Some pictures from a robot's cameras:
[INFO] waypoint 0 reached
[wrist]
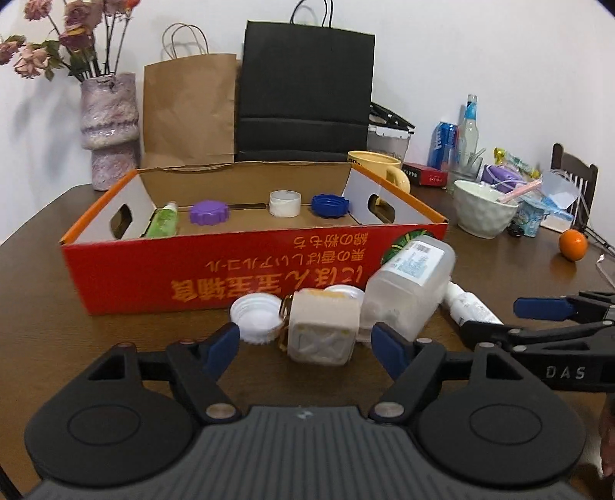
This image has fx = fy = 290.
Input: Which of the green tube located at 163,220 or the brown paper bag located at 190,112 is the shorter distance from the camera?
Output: the green tube
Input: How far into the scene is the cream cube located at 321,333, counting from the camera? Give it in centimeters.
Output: 17.0cm
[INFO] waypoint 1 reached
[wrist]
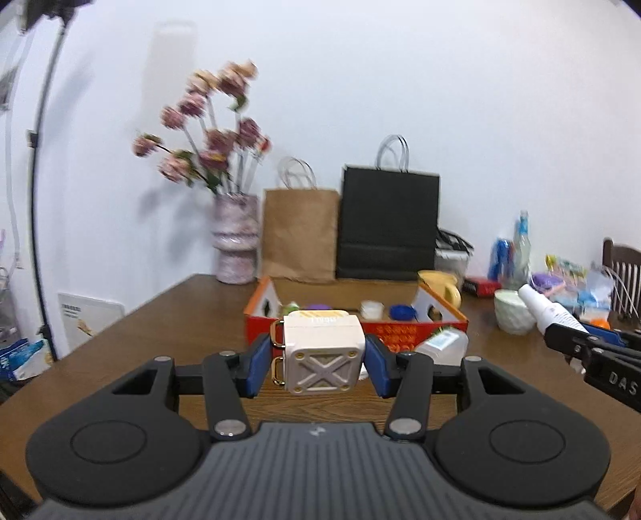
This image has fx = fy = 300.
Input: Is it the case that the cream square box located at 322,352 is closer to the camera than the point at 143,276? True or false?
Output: true
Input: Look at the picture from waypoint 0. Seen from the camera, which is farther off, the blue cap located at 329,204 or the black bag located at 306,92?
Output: the black bag
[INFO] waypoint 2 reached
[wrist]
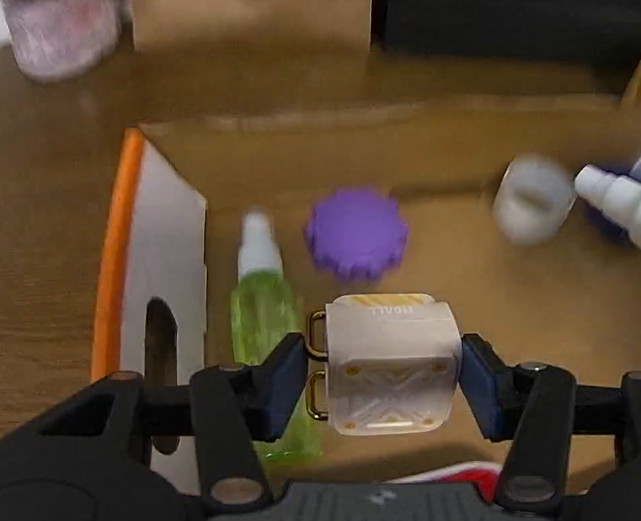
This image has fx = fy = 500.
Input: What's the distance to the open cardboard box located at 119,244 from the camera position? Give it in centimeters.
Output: 19.3cm
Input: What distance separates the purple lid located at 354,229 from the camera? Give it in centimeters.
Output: 25.9cm
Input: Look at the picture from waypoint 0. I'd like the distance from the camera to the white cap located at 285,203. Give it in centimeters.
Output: 38.5cm
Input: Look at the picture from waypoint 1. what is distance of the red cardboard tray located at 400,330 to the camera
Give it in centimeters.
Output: 40.5cm
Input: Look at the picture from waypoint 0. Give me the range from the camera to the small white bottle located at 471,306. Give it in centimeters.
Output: 21.0cm
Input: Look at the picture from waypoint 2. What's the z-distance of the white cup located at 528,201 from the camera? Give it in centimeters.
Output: 26.8cm
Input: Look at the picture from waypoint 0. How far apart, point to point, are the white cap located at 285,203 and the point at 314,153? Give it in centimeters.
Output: 20.3cm
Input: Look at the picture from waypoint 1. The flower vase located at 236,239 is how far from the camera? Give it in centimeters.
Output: 75.6cm
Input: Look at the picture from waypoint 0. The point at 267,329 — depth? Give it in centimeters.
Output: 19.2cm
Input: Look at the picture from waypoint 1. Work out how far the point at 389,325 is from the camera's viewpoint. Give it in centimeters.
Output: 40.2cm
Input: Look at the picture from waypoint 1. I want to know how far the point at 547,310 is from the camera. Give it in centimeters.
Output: 18.8cm
